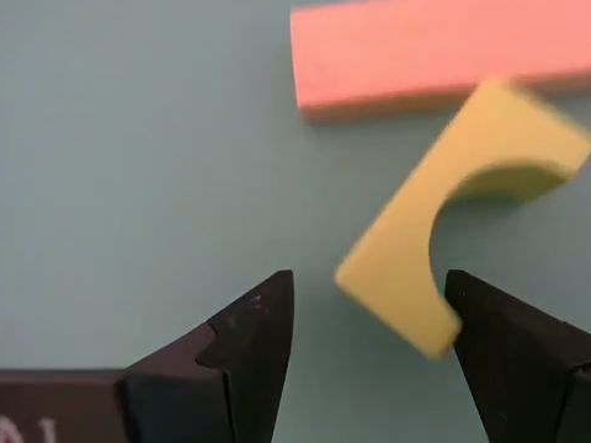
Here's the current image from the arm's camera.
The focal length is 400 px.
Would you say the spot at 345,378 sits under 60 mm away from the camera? No.
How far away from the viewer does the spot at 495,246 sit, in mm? 103
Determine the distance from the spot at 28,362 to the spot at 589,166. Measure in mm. 167
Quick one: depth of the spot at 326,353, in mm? 107
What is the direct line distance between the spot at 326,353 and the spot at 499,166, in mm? 64
